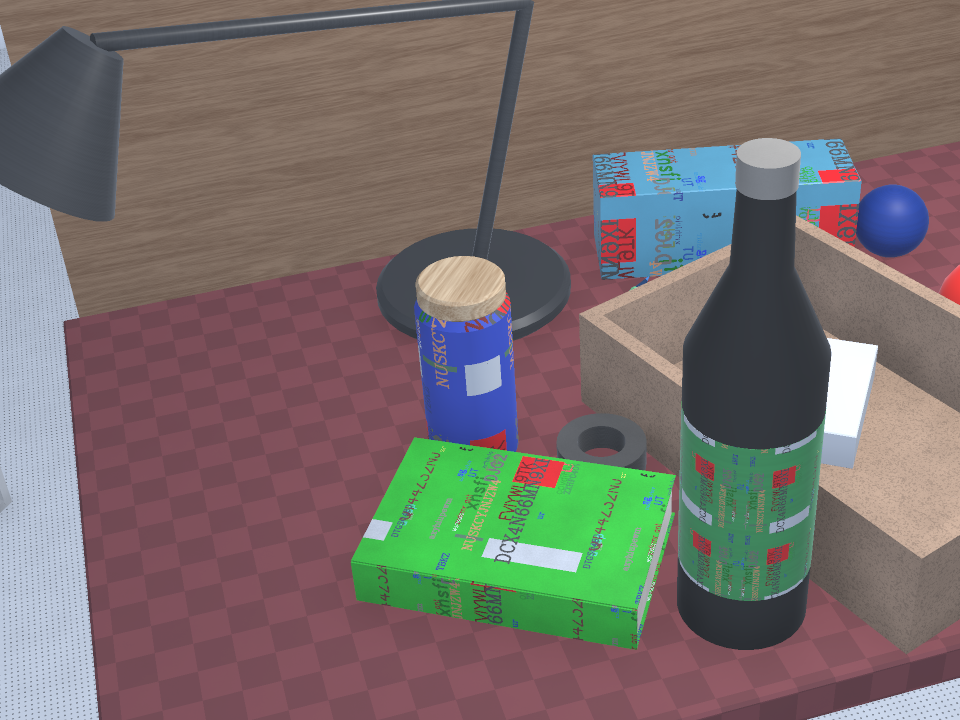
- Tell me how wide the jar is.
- roughly 5.9 cm
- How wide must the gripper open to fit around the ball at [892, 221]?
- roughly 5.3 cm
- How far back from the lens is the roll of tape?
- roughly 99.3 cm
